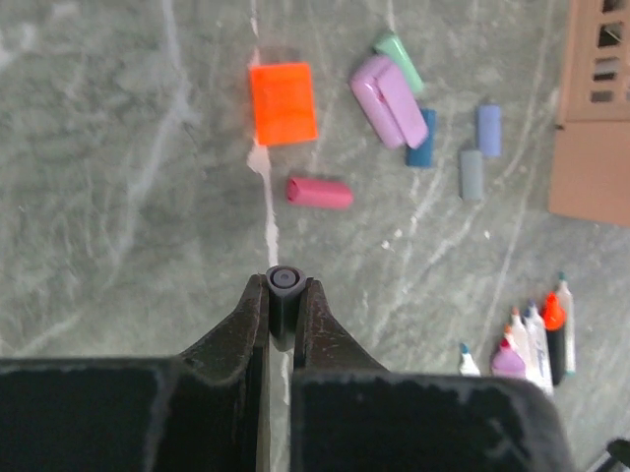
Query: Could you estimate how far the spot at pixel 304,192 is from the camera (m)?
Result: It's 0.19 metres away.
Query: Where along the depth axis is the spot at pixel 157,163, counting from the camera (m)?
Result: Roughly 0.16 metres.
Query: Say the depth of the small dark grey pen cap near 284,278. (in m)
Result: It's 0.13 metres away.
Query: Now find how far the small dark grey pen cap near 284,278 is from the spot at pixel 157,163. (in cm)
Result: The distance is about 7 centimetres.
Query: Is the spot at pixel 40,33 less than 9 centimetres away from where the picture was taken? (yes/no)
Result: no
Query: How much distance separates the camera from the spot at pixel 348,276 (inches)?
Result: Depth: 9 inches.
